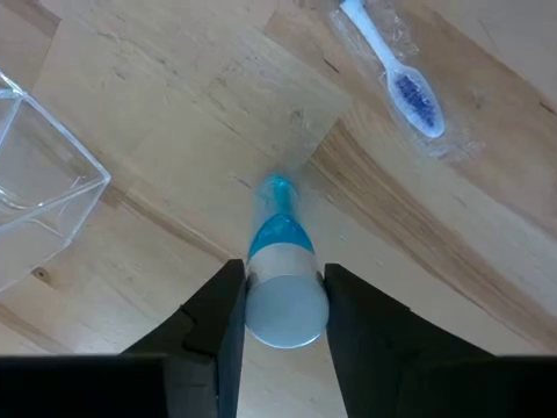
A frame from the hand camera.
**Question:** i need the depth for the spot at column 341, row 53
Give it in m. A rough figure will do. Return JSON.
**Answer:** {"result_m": 0.16}

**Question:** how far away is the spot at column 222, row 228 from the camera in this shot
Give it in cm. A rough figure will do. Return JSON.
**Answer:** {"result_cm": 19}

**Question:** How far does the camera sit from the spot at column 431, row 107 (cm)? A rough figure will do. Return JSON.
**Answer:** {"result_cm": 16}

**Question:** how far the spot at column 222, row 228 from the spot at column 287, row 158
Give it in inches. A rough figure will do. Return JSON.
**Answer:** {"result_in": 2}

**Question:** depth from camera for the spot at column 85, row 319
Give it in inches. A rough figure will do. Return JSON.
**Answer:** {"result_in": 8}

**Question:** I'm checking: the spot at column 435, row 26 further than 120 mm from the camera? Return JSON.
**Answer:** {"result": true}

